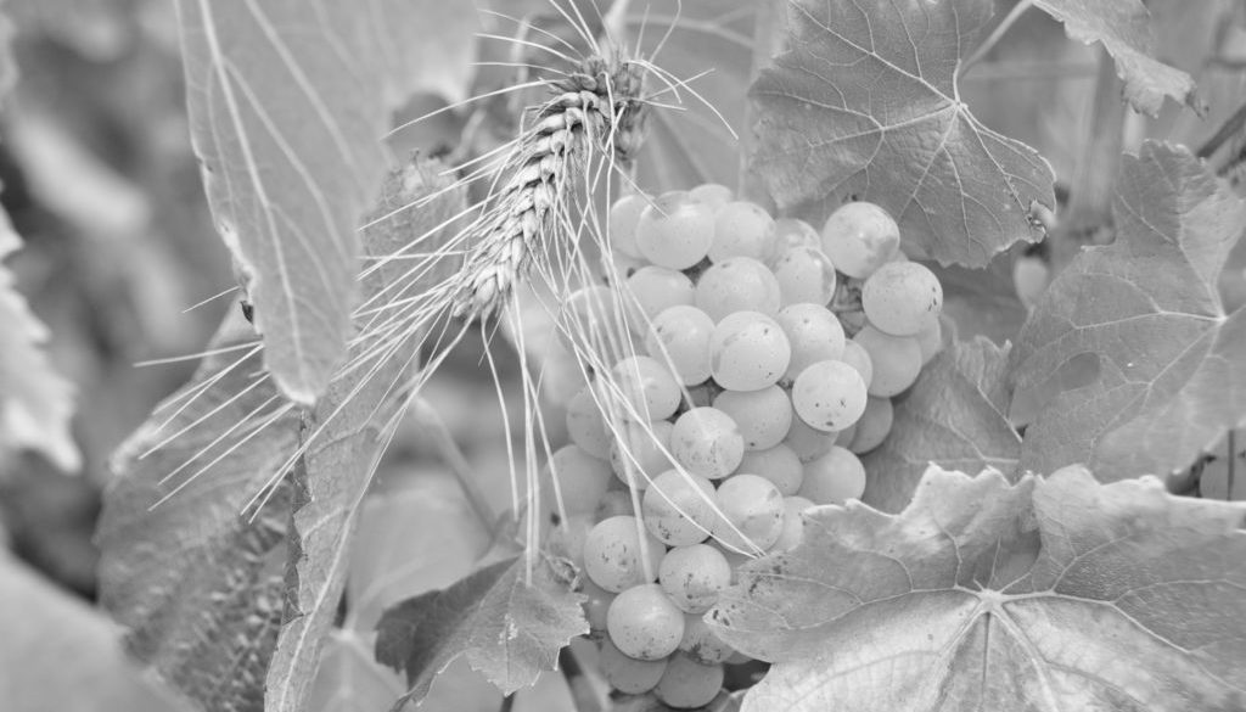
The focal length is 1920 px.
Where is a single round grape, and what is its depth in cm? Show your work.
Location: (621, 554)
Edge pixels: (584, 549), (661, 559)
Size in pixels = sqrt((661 - 584)^2 + (559 - 549)^2) = 78 px
Real size: about 1.4 cm
Distance from the camera = focal length * real size / size in pixels = 1920 * 1.4 / 78 = 34.5 cm
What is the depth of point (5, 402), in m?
0.283
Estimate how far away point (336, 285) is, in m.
0.290
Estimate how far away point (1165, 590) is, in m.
0.327
